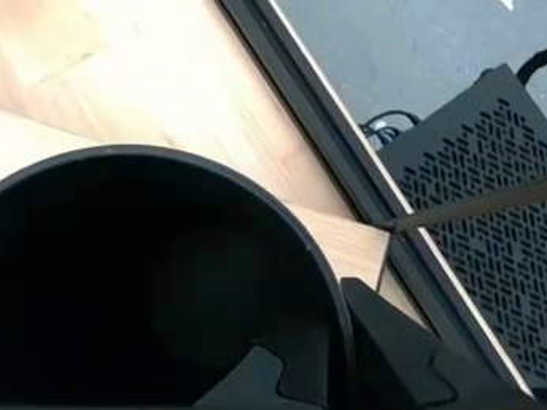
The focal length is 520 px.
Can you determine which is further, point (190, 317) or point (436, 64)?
point (436, 64)

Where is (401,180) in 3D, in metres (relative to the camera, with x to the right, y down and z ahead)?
(0.148, -0.028, 0.596)

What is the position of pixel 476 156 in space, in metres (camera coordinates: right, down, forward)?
(0.242, -0.058, 0.611)

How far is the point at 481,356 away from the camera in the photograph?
0.272 metres

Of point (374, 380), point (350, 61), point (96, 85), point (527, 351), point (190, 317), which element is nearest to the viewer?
point (374, 380)

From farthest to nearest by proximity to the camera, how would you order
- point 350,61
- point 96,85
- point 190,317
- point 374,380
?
point 350,61 > point 96,85 > point 190,317 > point 374,380

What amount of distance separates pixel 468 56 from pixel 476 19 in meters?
0.101

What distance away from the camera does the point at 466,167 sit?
0.608 metres

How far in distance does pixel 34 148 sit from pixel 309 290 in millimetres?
173

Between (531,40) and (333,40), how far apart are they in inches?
20.59

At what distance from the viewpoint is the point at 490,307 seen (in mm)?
591

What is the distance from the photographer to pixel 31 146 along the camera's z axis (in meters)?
0.226

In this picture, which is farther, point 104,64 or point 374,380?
point 104,64

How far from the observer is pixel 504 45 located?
1.283 metres

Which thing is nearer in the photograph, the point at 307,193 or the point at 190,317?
the point at 190,317

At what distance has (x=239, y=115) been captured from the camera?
0.291m

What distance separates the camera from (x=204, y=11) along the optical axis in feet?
0.964

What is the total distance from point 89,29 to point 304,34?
38.59 inches

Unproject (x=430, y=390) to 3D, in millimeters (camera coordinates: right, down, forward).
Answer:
(19, 22, 61)

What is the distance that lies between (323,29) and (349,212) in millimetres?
1011

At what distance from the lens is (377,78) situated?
121.9 cm

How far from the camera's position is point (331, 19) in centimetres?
121.9

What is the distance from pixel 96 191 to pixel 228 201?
0.098 feet
